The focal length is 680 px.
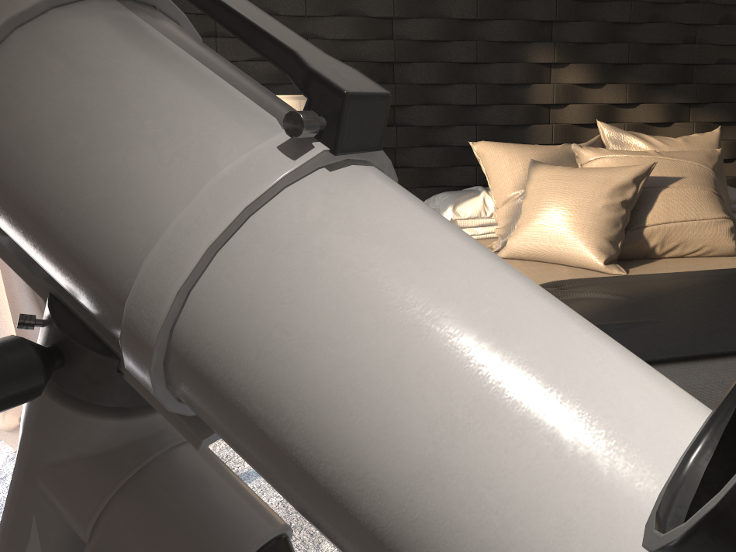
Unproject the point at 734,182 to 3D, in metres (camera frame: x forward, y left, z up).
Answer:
(3.56, -2.01, 0.51)

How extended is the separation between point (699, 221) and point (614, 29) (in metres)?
1.36

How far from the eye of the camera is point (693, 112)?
137 inches

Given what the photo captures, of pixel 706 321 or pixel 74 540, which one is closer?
pixel 74 540

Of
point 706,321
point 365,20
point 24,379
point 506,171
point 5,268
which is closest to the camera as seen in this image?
point 24,379

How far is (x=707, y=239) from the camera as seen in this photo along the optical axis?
2.44 meters

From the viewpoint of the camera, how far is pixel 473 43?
3.21m

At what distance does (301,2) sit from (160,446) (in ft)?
10.2

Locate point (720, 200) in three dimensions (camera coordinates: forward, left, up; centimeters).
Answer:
(250, -136, 29)

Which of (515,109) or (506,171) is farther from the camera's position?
(515,109)

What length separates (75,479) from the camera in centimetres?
28

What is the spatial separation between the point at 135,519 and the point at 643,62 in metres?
3.62

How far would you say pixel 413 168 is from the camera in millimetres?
3342

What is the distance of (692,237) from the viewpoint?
8.01 feet

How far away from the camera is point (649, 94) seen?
134 inches

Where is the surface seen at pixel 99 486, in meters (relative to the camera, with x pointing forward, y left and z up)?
(0.28, 0.10, -0.08)

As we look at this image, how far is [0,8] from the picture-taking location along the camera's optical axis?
221 millimetres

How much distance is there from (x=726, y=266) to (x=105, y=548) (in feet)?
8.26

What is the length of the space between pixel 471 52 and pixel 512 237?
1.16m

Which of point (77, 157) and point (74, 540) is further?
point (74, 540)

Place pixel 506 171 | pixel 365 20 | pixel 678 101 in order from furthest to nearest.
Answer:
pixel 678 101
pixel 365 20
pixel 506 171

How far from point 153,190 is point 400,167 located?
320cm

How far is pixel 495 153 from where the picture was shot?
287cm
